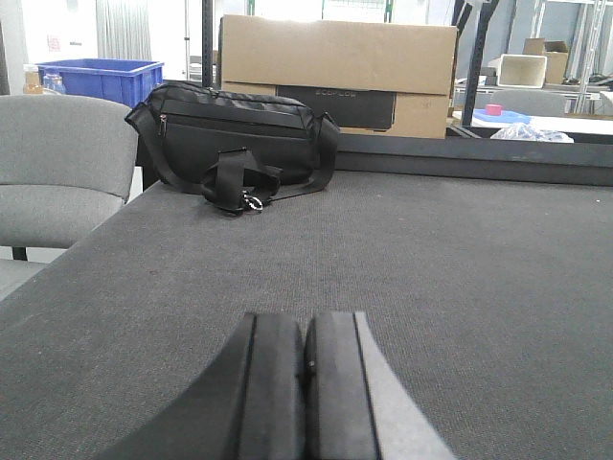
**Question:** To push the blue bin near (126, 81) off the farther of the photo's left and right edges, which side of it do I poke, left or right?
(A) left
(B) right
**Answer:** A

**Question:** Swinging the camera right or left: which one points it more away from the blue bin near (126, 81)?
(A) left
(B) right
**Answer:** B

